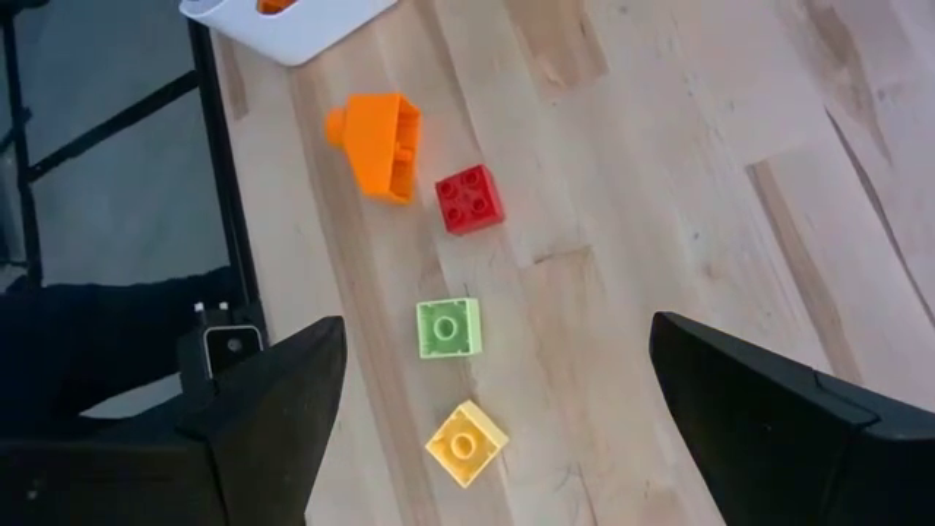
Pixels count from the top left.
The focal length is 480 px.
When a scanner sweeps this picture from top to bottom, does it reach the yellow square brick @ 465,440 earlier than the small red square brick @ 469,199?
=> No.
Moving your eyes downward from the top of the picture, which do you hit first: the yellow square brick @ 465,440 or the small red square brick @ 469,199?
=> The small red square brick.
